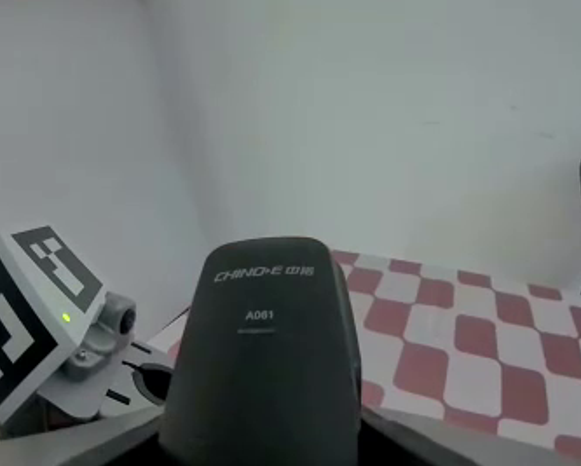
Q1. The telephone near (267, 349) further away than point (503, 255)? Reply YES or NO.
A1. NO

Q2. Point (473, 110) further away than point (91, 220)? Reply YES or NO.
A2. NO

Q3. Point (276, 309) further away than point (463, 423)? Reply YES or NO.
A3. NO

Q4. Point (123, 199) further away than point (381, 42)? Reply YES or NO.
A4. YES

